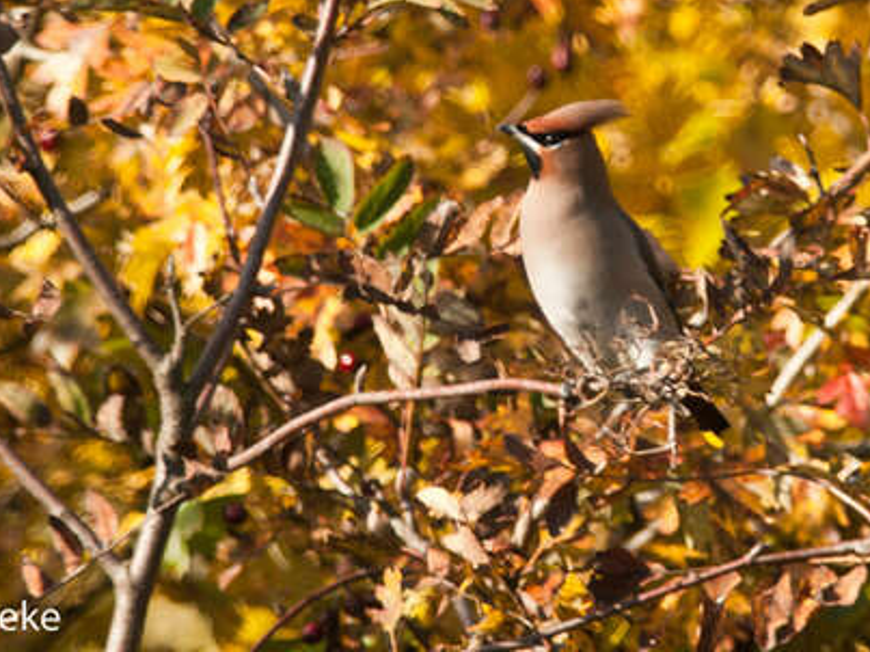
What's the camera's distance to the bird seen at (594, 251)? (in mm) Around 1207 mm.
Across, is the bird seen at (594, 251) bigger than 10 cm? No.
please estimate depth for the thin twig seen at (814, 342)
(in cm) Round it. Around 112 cm.
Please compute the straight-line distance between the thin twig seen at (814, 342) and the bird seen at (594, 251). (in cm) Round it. Around 15 cm.
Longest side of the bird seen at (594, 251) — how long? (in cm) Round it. Around 20 cm.
